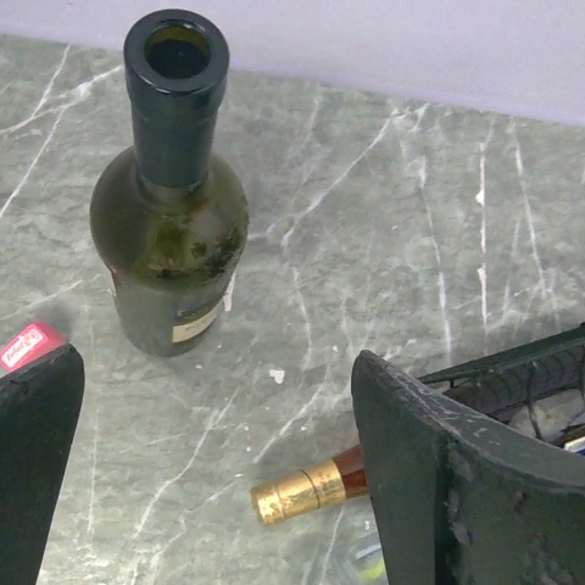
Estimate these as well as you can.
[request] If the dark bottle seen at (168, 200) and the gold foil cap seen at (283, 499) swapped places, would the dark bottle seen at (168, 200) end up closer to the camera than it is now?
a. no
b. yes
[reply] a
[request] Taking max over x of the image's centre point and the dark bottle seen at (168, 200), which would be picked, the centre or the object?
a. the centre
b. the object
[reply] a
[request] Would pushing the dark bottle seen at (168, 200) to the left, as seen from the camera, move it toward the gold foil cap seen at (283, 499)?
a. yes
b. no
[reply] b
